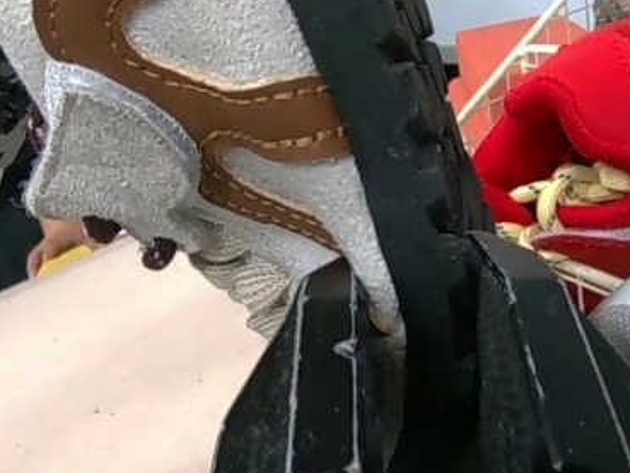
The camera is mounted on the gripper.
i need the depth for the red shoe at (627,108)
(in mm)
154 mm.

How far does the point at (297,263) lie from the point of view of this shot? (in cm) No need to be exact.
10 cm.

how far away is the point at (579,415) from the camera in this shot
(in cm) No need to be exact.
6 cm.

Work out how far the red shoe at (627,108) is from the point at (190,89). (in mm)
116 mm.

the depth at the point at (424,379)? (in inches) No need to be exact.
4 in.

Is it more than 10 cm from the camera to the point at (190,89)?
No.

